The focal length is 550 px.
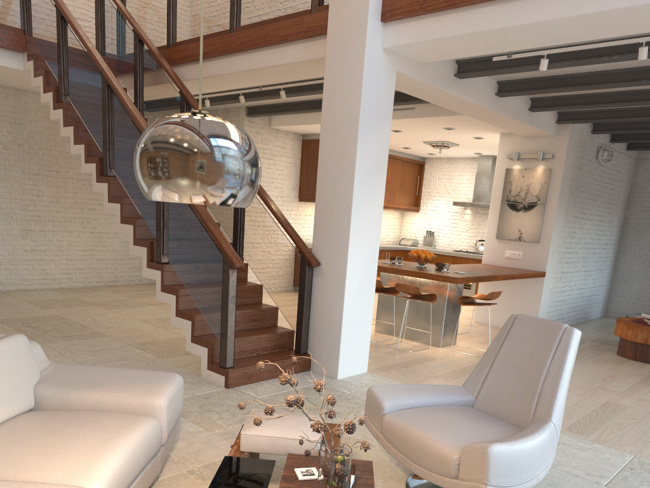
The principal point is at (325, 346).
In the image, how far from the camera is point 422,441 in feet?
9.37

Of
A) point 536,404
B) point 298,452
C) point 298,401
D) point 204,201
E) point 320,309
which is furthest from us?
point 320,309

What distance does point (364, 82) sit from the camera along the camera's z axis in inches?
180

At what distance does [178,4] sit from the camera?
645 centimetres

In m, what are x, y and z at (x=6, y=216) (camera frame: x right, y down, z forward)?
(-4.65, -1.90, 8.06)

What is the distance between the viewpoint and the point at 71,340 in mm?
5788

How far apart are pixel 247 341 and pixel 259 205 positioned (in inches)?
56.4

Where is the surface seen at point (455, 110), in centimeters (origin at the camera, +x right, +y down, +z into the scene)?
(149, -271, 632)

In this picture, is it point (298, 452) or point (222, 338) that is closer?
point (298, 452)

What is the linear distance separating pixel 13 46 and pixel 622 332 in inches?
318

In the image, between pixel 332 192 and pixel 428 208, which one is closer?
pixel 332 192

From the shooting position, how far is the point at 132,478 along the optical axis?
255 centimetres

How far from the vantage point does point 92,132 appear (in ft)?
18.9

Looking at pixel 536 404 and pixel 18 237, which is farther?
pixel 18 237

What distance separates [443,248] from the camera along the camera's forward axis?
472 inches

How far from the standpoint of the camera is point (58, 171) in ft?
27.7

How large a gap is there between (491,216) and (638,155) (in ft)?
12.1

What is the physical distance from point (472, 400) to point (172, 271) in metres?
3.10

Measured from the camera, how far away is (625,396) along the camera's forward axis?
5328 millimetres

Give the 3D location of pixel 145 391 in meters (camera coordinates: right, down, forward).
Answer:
(-0.97, 0.24, 2.98)

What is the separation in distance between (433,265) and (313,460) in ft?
17.4

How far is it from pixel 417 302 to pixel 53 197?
581 centimetres

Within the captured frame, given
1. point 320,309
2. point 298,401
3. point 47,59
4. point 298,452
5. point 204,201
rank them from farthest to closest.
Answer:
point 47,59, point 320,309, point 298,452, point 298,401, point 204,201
